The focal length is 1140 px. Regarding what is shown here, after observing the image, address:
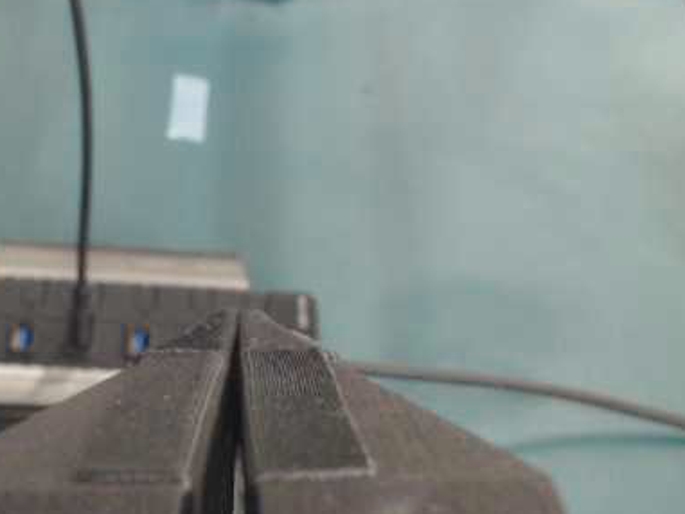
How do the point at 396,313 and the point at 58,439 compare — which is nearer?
the point at 58,439

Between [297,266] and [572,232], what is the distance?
136 millimetres

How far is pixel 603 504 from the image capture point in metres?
0.435

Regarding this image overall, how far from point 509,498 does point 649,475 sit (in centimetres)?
38.6

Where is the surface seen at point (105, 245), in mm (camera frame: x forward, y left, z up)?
(480, 100, 5)

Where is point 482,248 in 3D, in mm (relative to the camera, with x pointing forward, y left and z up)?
(532, -64, 4)

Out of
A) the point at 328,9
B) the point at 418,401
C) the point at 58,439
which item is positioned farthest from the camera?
the point at 328,9

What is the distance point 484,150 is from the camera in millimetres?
589

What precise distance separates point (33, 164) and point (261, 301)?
0.502ft

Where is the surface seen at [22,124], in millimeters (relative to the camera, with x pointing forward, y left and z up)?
(555, 157, 65)

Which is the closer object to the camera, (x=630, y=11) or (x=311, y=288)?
(x=311, y=288)

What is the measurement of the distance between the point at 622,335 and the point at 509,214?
84mm

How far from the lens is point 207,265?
1.539ft

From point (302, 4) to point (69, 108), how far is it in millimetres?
168

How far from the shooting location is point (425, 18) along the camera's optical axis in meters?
0.674

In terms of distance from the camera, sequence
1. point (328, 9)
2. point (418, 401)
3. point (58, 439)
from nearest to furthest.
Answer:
point (58, 439) → point (418, 401) → point (328, 9)

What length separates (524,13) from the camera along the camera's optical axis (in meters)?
0.693

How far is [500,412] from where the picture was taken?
0.461 metres

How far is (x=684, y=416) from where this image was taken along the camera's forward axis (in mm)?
473

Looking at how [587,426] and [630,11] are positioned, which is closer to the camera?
[587,426]

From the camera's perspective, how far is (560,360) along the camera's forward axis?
1.598 ft

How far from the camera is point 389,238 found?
52.9 cm
